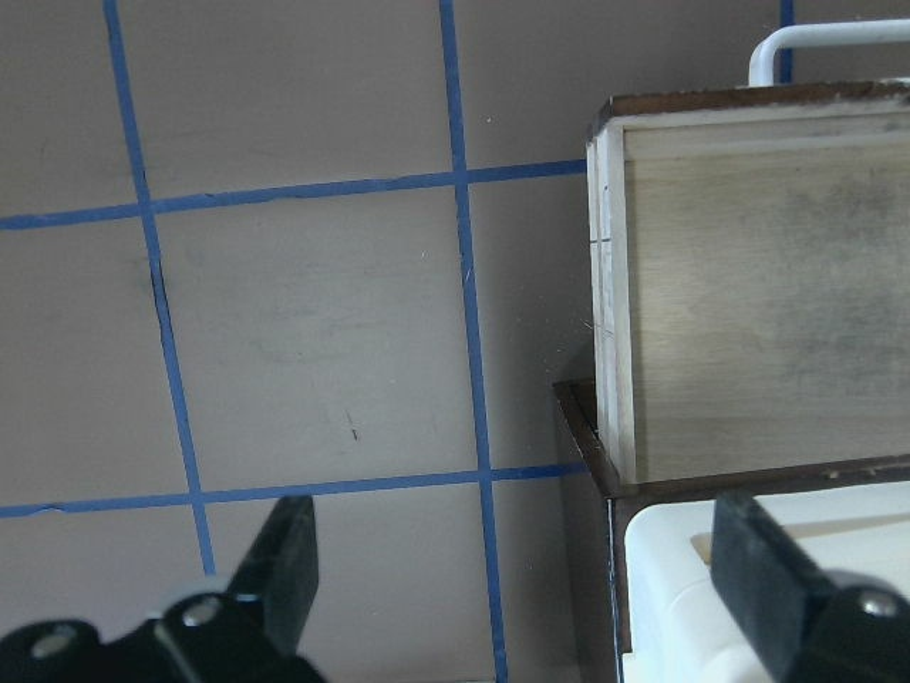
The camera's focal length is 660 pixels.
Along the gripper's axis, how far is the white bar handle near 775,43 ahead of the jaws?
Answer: 21.5cm
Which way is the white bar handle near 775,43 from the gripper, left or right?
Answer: Right
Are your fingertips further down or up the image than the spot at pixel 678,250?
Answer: Down
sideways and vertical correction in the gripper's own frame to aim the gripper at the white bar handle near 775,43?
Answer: 14.1cm right / 14.9cm up
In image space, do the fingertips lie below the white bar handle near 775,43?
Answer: Yes
